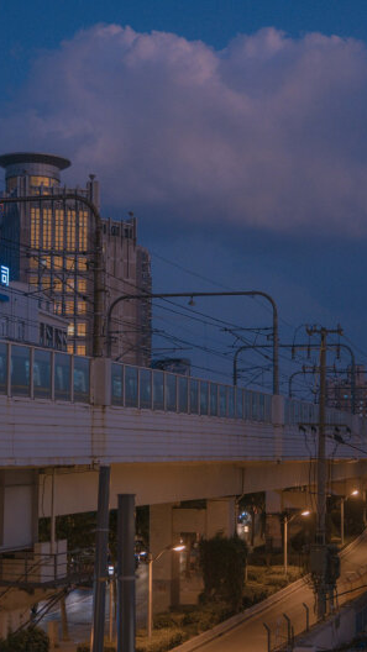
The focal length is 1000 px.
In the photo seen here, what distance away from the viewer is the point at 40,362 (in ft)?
79.0

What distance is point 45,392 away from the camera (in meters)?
24.3

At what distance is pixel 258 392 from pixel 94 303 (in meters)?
21.4

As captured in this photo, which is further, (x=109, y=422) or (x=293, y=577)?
(x=293, y=577)

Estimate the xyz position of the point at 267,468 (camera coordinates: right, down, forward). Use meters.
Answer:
(4.38, 7.44, 52.27)

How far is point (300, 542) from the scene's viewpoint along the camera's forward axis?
73.2 meters

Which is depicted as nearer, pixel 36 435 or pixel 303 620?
pixel 36 435

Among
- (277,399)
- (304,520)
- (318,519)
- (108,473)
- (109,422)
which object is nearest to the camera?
(108,473)

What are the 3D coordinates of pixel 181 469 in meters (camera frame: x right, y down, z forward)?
(-0.10, 5.58, 38.92)

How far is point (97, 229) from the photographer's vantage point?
24.1m

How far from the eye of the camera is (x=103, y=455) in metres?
27.0

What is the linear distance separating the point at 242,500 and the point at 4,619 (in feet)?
164

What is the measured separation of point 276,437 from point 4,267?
34.5 meters

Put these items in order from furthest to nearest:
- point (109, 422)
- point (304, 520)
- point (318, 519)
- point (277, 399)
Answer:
point (304, 520)
point (277, 399)
point (318, 519)
point (109, 422)

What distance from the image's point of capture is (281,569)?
188 feet

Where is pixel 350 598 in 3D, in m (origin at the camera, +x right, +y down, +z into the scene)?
(6.96, 11.38, 41.83)

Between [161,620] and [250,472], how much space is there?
11418 millimetres

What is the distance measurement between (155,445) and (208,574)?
13.4 meters

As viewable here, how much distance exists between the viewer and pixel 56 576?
84.8 feet

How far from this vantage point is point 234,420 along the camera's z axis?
130 feet

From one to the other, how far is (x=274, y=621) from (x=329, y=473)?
29493 mm

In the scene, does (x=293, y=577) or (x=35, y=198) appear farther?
(x=293, y=577)

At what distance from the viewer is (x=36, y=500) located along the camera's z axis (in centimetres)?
2649
